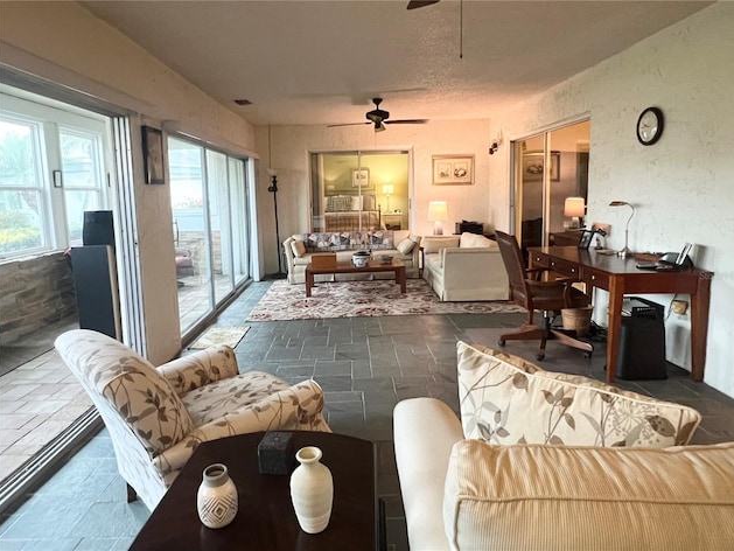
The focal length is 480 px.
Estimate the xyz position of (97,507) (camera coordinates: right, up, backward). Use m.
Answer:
(-1.18, -1.01, -2.09)

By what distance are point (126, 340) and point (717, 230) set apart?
4.18 metres

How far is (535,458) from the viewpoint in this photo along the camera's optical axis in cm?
76

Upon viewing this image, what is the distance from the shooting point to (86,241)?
11.7ft

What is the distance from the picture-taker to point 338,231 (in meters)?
8.39

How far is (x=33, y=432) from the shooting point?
2799 mm

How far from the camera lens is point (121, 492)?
2.19m

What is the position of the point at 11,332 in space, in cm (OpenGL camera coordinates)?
(-324, -52, -437)

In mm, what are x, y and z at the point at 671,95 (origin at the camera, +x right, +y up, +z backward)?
(2244, 1329, -3502)

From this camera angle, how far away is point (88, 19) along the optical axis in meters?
2.86

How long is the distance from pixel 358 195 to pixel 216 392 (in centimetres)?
644

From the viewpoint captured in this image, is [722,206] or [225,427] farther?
[722,206]

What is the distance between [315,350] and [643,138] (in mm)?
3219

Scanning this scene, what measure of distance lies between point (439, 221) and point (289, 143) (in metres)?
2.84

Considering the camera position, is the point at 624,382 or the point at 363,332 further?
the point at 363,332

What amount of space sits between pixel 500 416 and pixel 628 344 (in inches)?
106

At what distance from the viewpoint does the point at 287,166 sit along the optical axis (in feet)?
26.7

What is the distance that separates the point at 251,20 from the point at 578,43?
2.58 m

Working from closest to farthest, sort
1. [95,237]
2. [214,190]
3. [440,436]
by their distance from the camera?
[440,436] < [95,237] < [214,190]

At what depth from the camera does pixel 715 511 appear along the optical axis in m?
0.65

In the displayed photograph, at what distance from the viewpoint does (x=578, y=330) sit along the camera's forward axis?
4.29 meters

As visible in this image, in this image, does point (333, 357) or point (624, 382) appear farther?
point (333, 357)

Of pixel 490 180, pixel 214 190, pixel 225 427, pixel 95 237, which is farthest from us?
pixel 490 180
